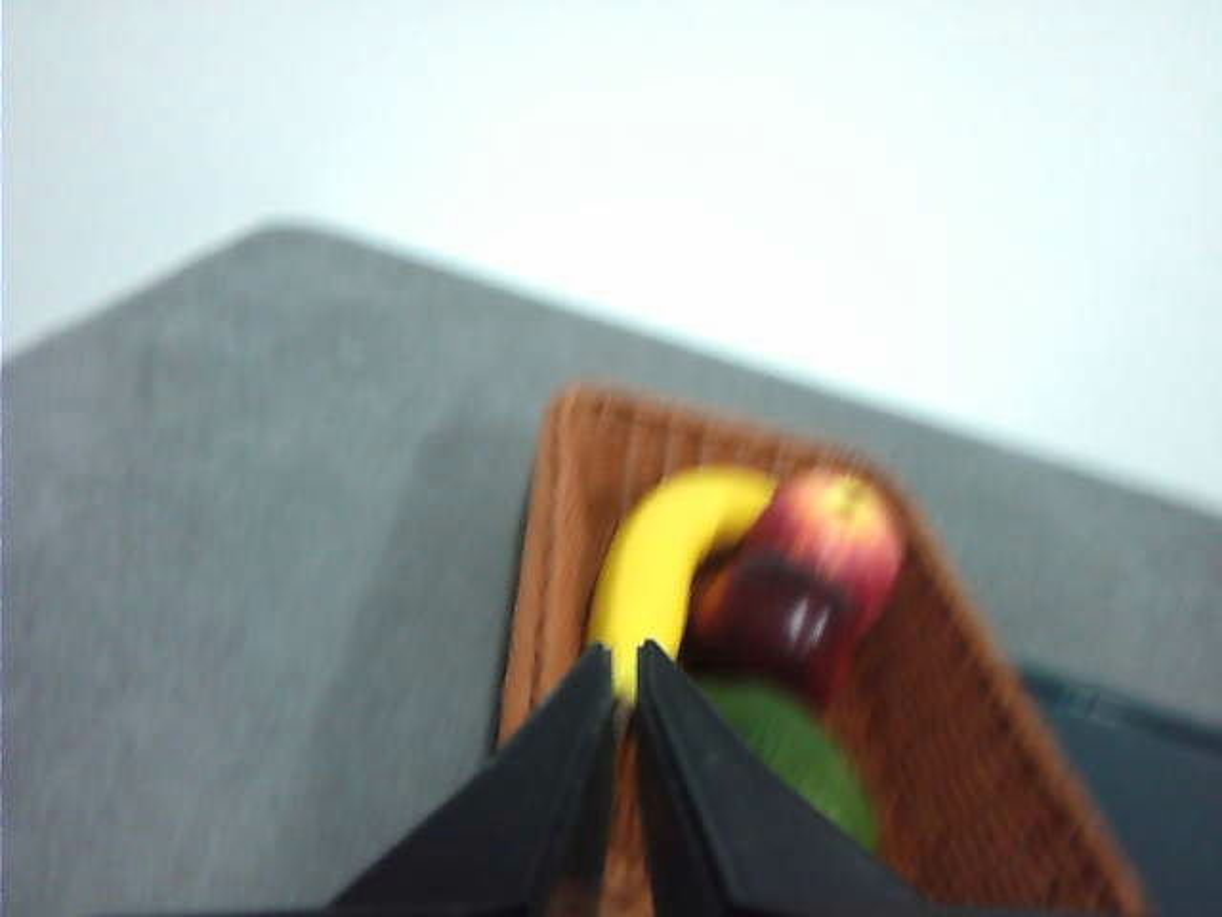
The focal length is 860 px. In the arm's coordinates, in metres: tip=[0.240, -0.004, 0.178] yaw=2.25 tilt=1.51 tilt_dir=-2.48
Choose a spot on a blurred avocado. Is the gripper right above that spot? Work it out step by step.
Blurred avocado: pixel (793, 755)
Going straight down, the gripper lands: below the picture
Offset right in the picture ≈ 0.078 m
Offset up in the picture ≈ 0.103 m
Picture right, in the arm's axes = (cos(yaw), sin(yaw)) = (cos(2.25), sin(2.25)) = (-0.628, 0.778)
Picture up, in the arm's axes = (-sin(yaw), cos(yaw)) = (-0.778, -0.628)
Move = offset right · picture right + offset up · picture up = 0.078 · (-0.628, 0.778) + 0.103 · (-0.778, -0.628) = (-0.129, -0.004) m
Target = tip + move = (0.240, -0.004) + (-0.129, -0.004) = (0.111, -0.008) m
Length of the move = √((-0.129)² + (-0.004)²) = 0.129 m
Lined up (within 0.02 m)? 0.129 ≥ 0.02, so no
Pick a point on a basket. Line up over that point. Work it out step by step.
Basket: pixel (955, 747)
Going straight down, the gripper lands: below the picture
Offset right in the picture ≈ 0.162 m
Offset up in the picture ≈ 0.157 m
Picture right, in the arm's axes = (cos(yaw), sin(yaw)) = (cos(2.25), sin(2.25)) = (-0.628, 0.778)
Picture up, in the arm's axes = (-sin(yaw), cos(yaw)) = (-0.778, -0.628)
Move = offset right · picture right + offset up · picture up = 0.162 · (-0.628, 0.778) + 0.157 · (-0.778, -0.628) = (-0.224, 0.027) m
Target = tip + move = (0.240, -0.004) + (-0.224, 0.027) = (0.016, 0.023) m
Length of the move = √((-0.224)² + 0.027²) = 0.226 m
Lined up to begin with (within 0.02 m)? 0.226 ≥ 0.02, so no
